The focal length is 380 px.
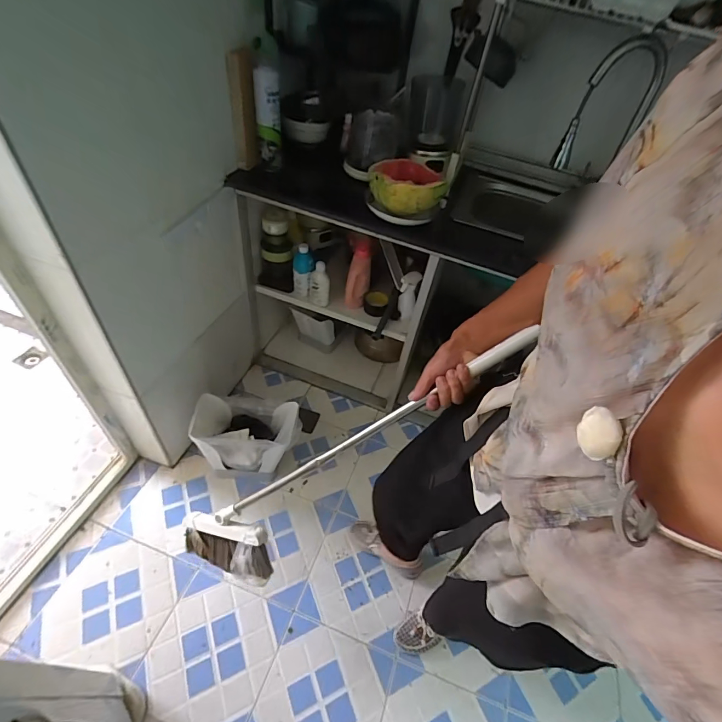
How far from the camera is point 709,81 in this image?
184mm

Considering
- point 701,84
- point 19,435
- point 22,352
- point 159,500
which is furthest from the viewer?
point 22,352

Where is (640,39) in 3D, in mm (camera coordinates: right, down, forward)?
(671, -772, 901)

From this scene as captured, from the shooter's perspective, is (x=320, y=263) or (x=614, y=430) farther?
(x=320, y=263)

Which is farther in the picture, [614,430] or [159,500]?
[159,500]

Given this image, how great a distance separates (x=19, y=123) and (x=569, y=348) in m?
1.490

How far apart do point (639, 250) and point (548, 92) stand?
3.866 feet

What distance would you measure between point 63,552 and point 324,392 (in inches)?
36.70

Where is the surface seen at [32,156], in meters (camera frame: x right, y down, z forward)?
(-0.929, -0.578, 1.121)

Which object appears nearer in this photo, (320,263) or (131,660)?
(131,660)

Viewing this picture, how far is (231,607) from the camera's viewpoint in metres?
1.066

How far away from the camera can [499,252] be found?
118.7 cm

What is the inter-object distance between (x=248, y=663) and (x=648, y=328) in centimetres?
120.2

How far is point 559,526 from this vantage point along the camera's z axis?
0.904 ft

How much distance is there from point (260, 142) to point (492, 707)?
5.338 feet

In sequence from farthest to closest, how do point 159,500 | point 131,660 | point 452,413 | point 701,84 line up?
1. point 159,500
2. point 131,660
3. point 452,413
4. point 701,84

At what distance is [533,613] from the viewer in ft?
1.318

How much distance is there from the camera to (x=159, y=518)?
1.205 metres

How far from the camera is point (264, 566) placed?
83.7cm

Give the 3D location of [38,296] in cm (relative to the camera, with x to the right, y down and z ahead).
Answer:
(-65.9, -13.2, 80.9)

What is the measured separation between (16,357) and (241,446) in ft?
3.880

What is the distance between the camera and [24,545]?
1.129m

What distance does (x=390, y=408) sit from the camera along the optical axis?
150.9cm
